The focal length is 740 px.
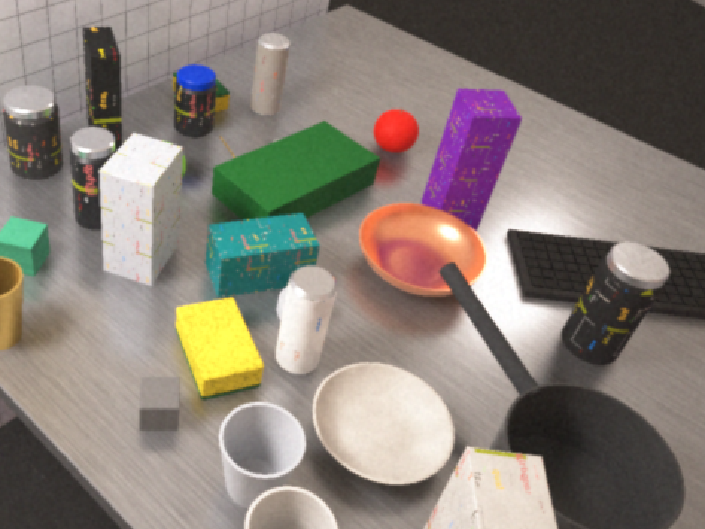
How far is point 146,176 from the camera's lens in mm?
835

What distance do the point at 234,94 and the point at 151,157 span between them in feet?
1.56

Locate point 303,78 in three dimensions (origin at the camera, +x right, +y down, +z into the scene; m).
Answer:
(-0.093, -0.352, 1.389)

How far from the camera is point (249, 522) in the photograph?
2.146 feet

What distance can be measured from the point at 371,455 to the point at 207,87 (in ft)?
2.04

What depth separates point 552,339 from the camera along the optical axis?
1010 mm

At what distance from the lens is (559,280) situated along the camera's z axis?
1.07 m

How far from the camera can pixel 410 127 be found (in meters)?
1.22

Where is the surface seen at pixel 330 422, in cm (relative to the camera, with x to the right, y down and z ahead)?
(-2.6, 17.4, 83.0)

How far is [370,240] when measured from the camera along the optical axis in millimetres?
1054

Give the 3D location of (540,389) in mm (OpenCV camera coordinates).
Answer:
(193, 130, 817)

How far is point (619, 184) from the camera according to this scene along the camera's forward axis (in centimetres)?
130.9

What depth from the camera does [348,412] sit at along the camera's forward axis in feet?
2.80

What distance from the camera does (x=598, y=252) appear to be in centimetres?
113.4

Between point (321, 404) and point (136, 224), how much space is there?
0.30 m

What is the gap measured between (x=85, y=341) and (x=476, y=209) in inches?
22.91
